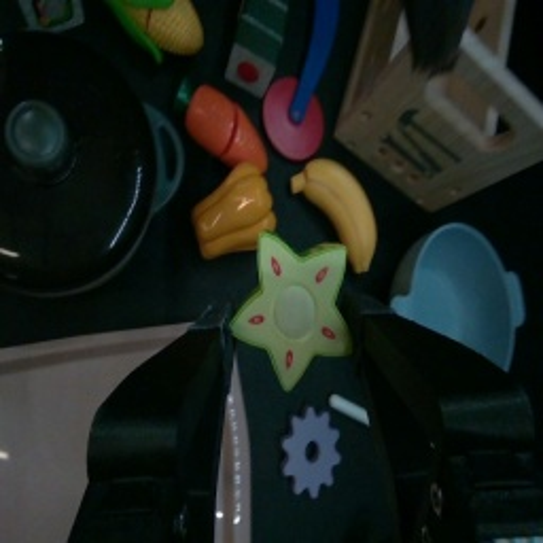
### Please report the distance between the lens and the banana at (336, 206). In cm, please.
Its depth is about 29.9 cm.

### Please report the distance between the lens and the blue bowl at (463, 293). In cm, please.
Its depth is about 35.7 cm.

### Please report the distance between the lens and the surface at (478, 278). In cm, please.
Its depth is about 35.0 cm.

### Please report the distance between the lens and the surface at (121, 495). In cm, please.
Its depth is about 6.9 cm.

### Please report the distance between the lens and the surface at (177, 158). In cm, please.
Its depth is about 25.7 cm.

